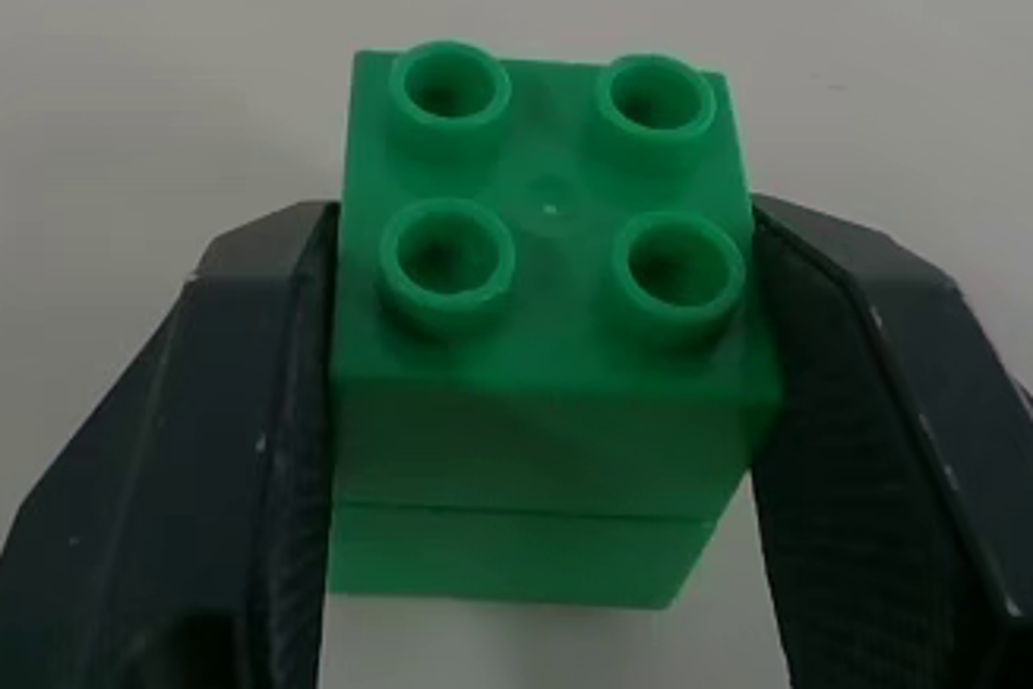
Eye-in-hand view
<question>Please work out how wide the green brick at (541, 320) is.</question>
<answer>0.028 meters</answer>
